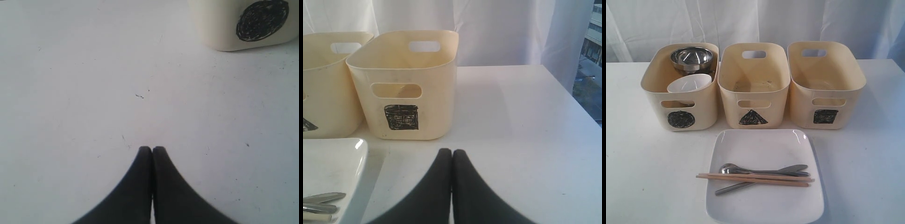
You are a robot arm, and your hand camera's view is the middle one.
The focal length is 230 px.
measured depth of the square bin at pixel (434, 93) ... 32.7 cm
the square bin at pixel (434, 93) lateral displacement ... 2.2 cm left
